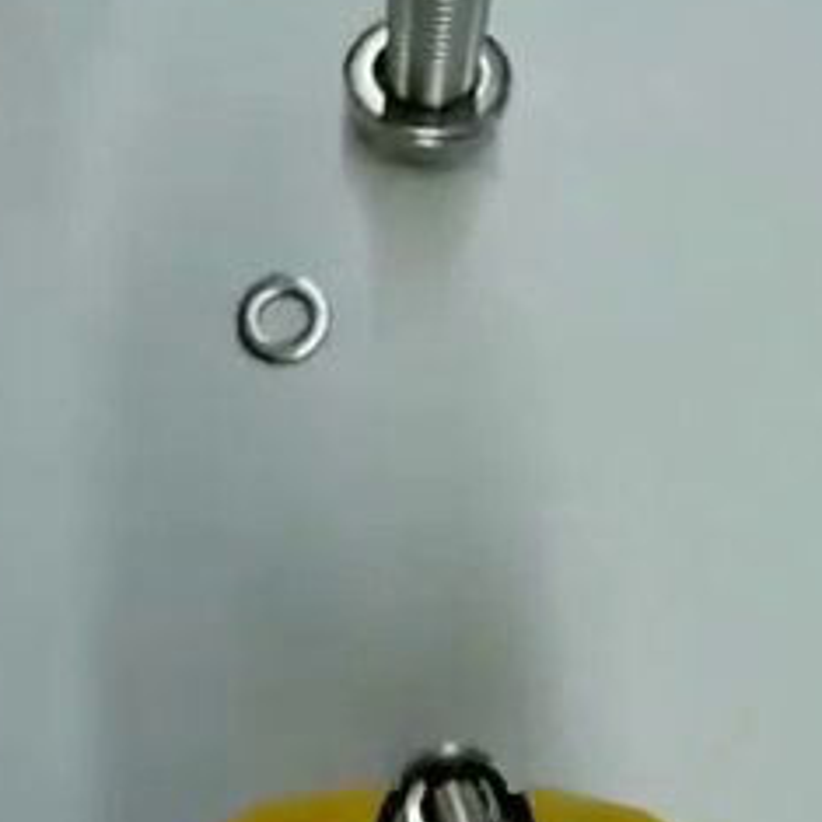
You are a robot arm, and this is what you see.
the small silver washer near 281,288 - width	0.018 m
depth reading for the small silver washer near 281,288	0.151 m
